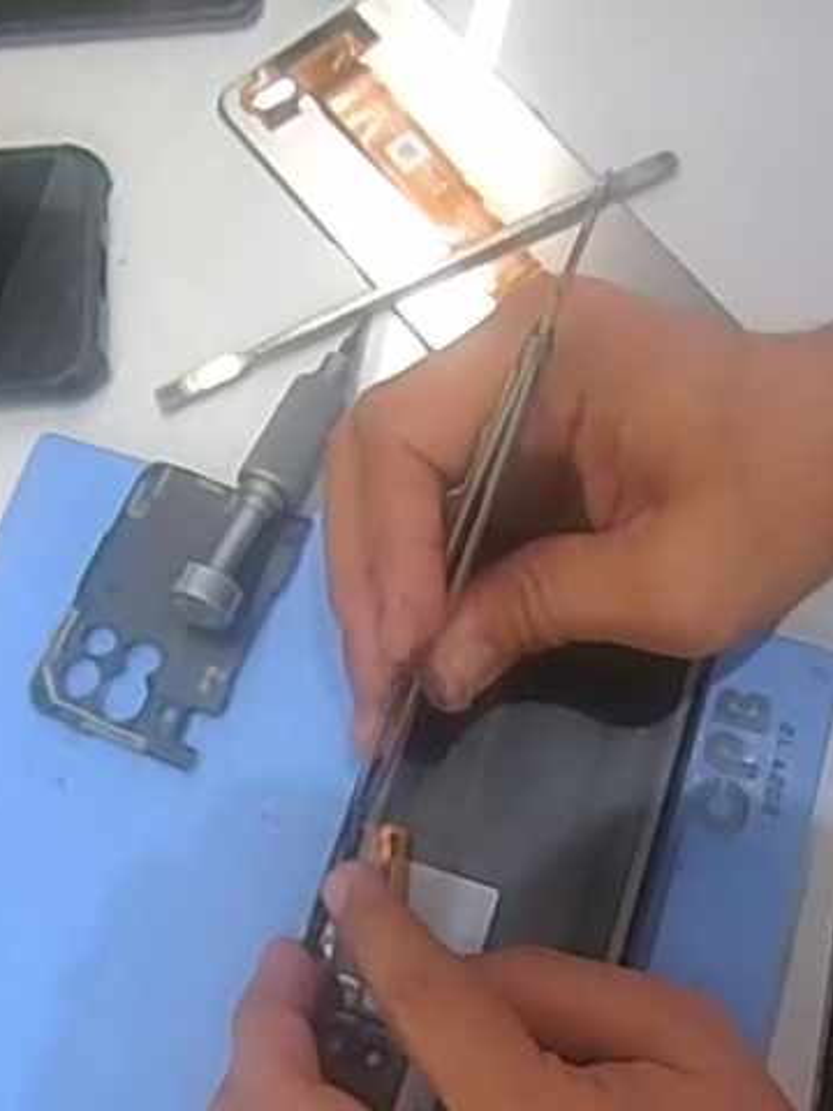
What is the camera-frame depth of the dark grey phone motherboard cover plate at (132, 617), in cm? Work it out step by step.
Opposite edges: (233, 487), (108, 741)
True size parallel to the image plane ≈ 7.3 cm
Size in the image = √((233 − 108)² + (741 − 487)²) = 283 px
Focal length ≈ 1310 px
Depth = focal length × true size / size in the image = 1310 × 7.3 / 283 = 33.8 cm
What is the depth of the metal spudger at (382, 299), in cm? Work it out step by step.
Opposite edges: (155, 405), (676, 158)
True size parallel to the image plane ≈ 16.2 cm
Size in the image = √((676 − 155)² + (405 − 158)²) = 577 px
Depth = focal length × true size / size in the image = 1310 × 16.2 / 577 = 36.8 cm
